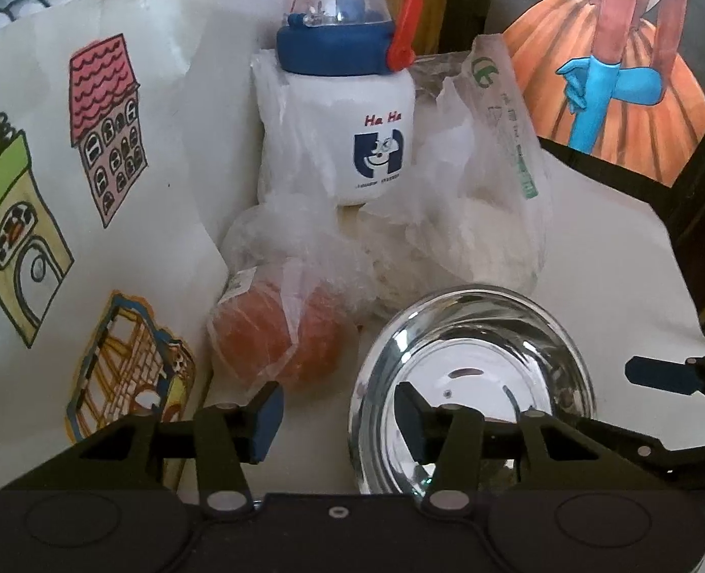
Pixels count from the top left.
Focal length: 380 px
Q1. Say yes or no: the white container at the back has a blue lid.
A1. Yes, the white container has a blue lid.

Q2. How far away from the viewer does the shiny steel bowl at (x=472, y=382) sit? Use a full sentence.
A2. The distance between the lens and the shiny steel bowl at (x=472, y=382) is 21.7 centimeters.

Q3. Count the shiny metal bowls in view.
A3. One

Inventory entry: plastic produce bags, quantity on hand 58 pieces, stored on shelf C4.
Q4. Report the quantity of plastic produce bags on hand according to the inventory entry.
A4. The quantity on hand is 58 pieces.

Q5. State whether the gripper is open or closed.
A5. Open

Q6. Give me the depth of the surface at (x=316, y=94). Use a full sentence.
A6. The distance from the camera to the surface at (x=316, y=94) is 21.6 centimeters.

